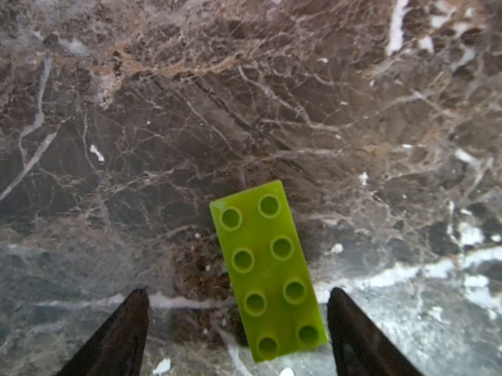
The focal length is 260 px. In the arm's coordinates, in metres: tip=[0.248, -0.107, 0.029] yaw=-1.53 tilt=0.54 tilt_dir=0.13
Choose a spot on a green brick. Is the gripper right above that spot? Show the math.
Green brick: at (253, 218)
Where the gripper would land: (233, 293)
Offset right in the image ≈ 0.008 m
Offset up in the image ≈ 0.028 m
Image right, in the arm's axes = (cos(yaw), sin(yaw)) = (cos(-1.53), sin(-1.53)) = (0.041, -0.999)
Image up, in the arm's axes = (-sin(yaw), cos(yaw)) = (0.999, 0.041)
Move = offset right × image right + offset up × image up = 0.008 × (0.041, -0.999) + 0.028 × (0.999, 0.041) = (0.028, -0.007) m
Goal = tip + move = (0.248, -0.107) + (0.028, -0.007) = (0.276, -0.114) m
Distance to move = √(0.028² + (-0.007)²) = 0.029 m
Lined up (within 0.02 m)? 0.029 ≥ 0.02, so no
